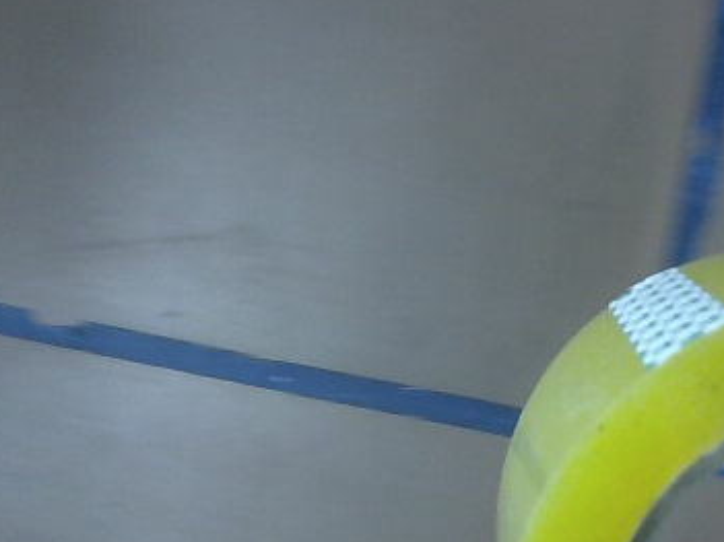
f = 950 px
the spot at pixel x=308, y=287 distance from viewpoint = 29 centimeters
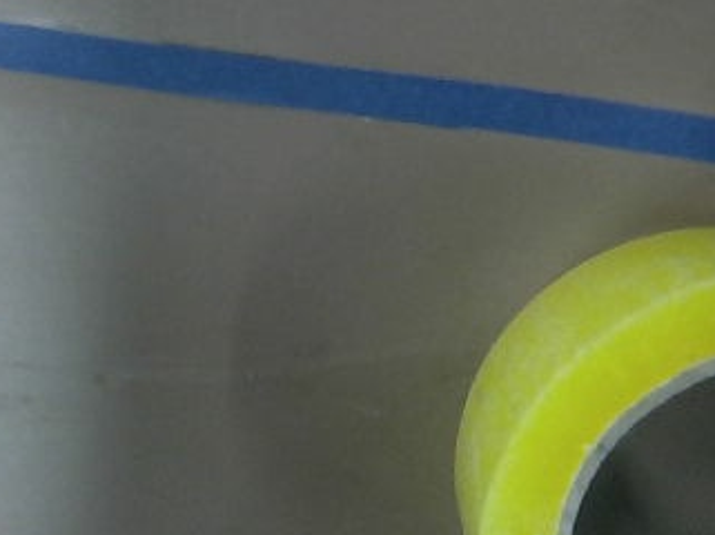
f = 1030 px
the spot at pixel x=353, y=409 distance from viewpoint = 24 centimeters
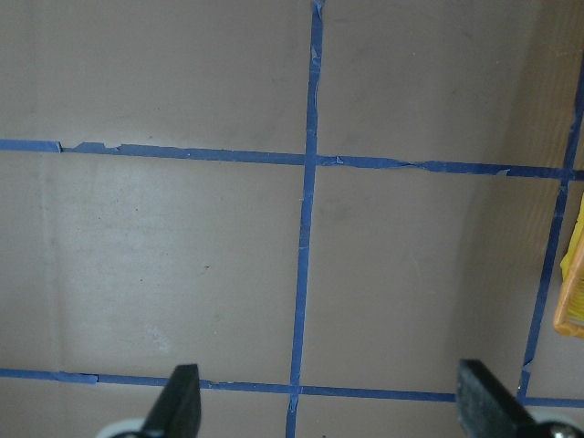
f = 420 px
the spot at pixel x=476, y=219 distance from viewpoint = 40 centimeters
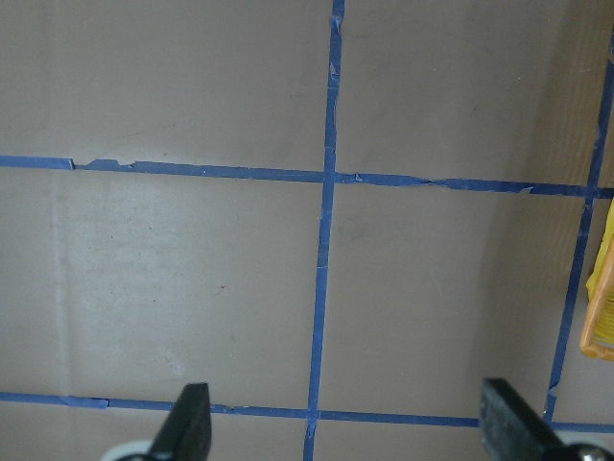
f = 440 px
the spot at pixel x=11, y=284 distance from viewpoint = 42 centimeters
